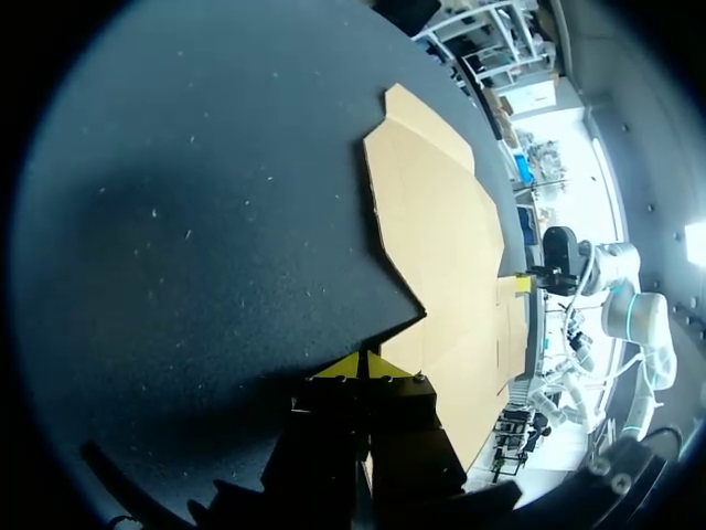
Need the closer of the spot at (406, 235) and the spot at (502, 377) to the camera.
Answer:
The spot at (406, 235)
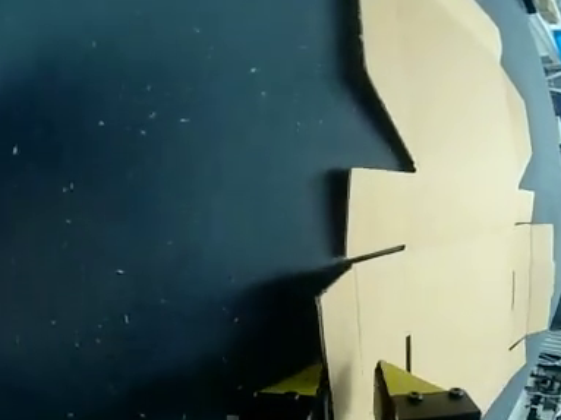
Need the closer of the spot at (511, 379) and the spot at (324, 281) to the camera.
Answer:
The spot at (324, 281)
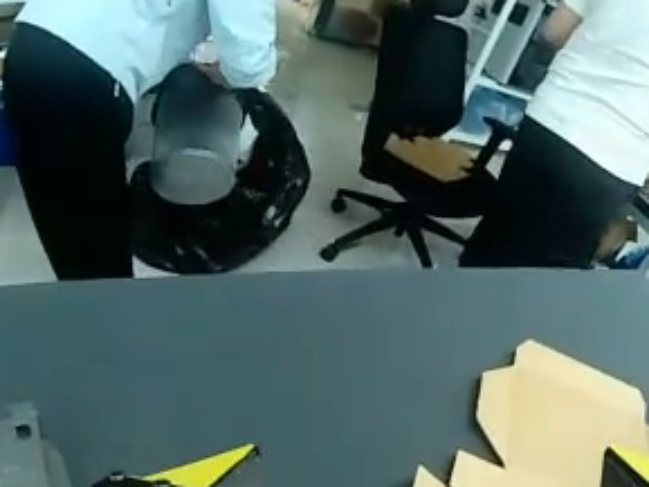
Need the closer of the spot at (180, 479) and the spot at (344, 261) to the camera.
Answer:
The spot at (180, 479)
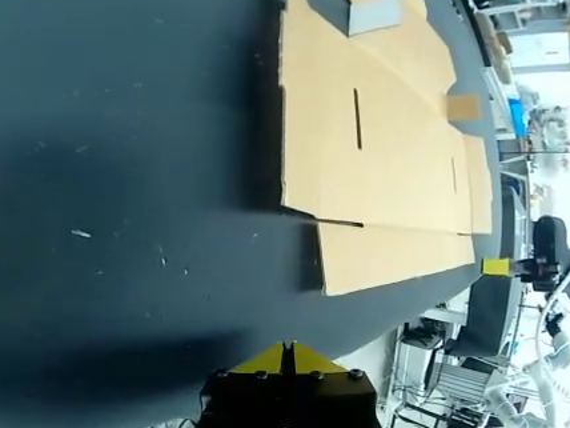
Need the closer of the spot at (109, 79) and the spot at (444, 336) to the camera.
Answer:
The spot at (109, 79)
